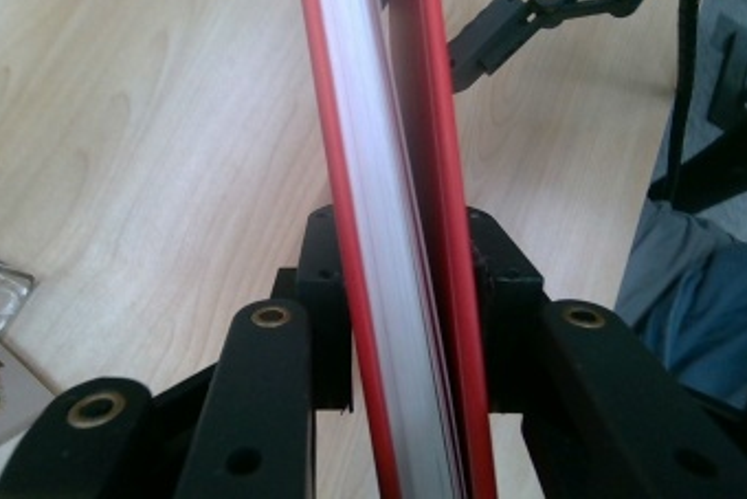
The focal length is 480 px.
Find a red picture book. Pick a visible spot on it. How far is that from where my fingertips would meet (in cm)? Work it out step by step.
Where the fingertips would meet: pixel (392, 243), depth: about 11.2 cm
Red picture book: pixel (383, 86), depth: about 6.7 cm
Forward = object depth - fingertip depth = 6.7 - 11.2 = -4.5 cm
Right of the fingertips: about -0.5 cm
Down from the fingertips: about -2.3 cm
Straight-line distance = sqrt(forward^2 + right^2 + down^2) = sqrt((-4.5)^2 + (-0.5)^2 + (-2.3)^2) = 5.1 cm
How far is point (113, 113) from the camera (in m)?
0.285
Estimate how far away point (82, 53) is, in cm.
28.8
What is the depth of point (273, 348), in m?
0.068
